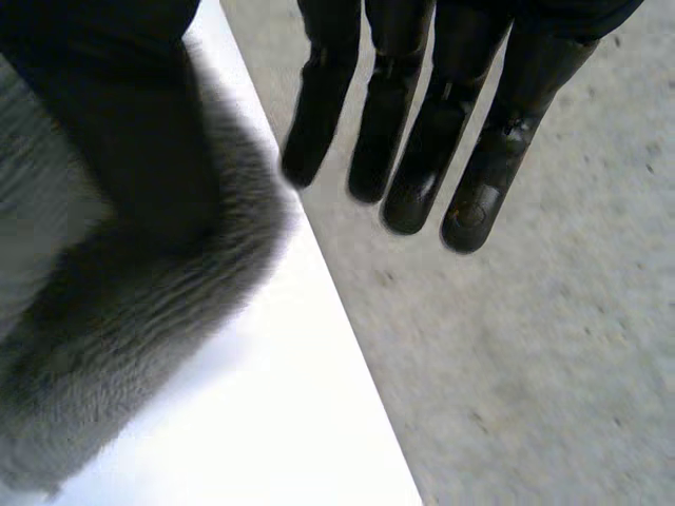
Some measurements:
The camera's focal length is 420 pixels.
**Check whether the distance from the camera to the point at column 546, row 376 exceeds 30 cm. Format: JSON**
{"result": true}

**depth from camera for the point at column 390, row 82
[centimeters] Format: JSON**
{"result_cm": 13.5}

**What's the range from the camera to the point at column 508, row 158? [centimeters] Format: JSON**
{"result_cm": 11.7}

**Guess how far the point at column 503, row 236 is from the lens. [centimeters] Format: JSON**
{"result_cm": 49.9}

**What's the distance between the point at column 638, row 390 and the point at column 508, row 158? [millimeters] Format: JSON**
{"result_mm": 462}

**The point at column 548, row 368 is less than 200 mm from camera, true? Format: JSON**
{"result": false}

